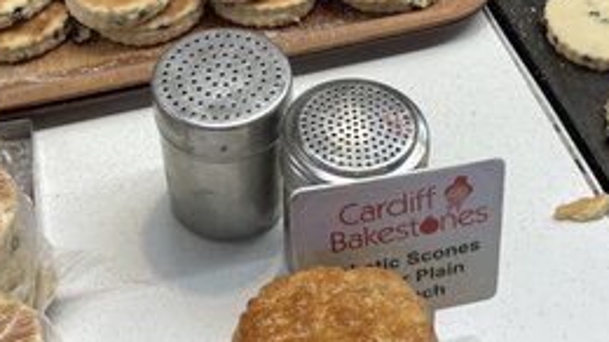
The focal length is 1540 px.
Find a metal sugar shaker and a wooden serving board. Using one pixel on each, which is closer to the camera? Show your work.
Metal sugar shaker: pixel (223, 130), depth ≈ 69.7 cm
Wooden serving board: pixel (118, 62), depth ≈ 86.4 cm
Compare the depths: 69.7 < 86.4
Closer to the camera: metal sugar shaker
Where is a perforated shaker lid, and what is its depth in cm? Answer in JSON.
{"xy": [352, 132], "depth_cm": 69.8}
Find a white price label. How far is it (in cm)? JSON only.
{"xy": [408, 228], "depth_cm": 64.1}
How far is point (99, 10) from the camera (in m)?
0.855
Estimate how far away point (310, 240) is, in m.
0.635
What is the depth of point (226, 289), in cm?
74.3
